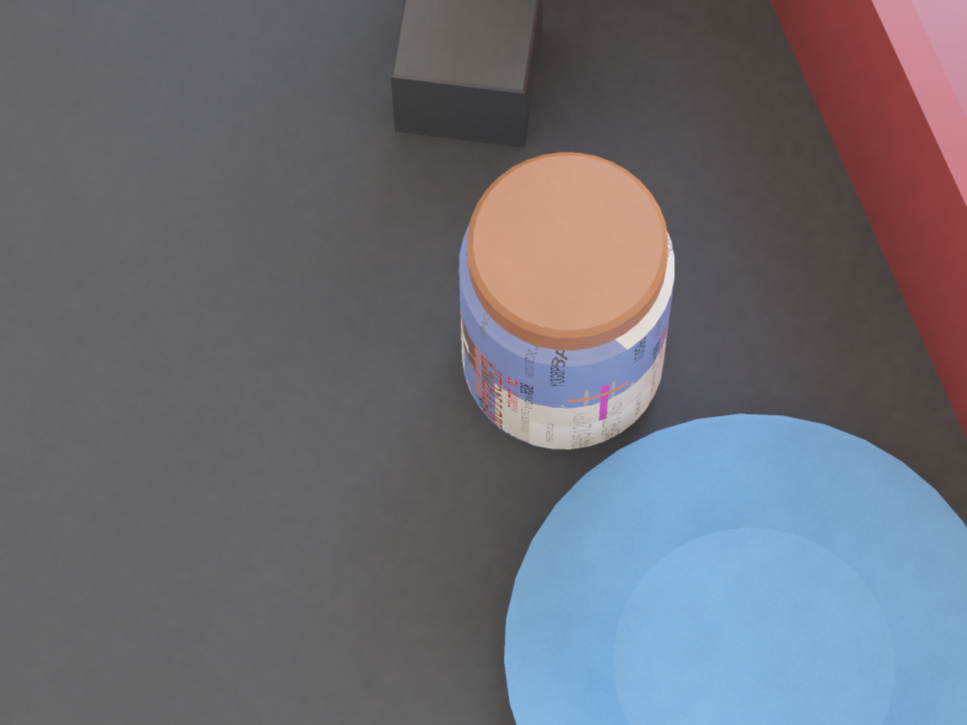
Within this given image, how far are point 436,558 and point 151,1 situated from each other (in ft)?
0.781

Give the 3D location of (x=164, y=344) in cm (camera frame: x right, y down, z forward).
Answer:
(-11.2, -0.6, 118.3)

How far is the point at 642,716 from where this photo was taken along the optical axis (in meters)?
1.130

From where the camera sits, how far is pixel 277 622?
3.764ft

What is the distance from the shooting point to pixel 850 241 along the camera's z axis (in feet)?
3.922

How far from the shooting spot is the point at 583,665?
113.2 cm

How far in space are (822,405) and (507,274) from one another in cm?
15.4

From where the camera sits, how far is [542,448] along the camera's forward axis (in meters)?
1.169

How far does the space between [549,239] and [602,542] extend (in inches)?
4.77

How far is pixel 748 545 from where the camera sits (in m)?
1.151

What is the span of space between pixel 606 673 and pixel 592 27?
0.802 ft

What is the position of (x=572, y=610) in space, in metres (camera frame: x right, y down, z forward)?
(0.030, 0.084, 1.136)

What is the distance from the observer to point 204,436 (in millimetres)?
1171

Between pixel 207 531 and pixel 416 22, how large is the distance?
19.2 cm

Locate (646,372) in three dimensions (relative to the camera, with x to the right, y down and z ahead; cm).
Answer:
(5.5, 0.3, 112.8)

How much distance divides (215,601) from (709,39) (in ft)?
0.901

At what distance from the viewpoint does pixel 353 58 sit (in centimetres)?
122.2

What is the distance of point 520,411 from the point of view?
1136 millimetres
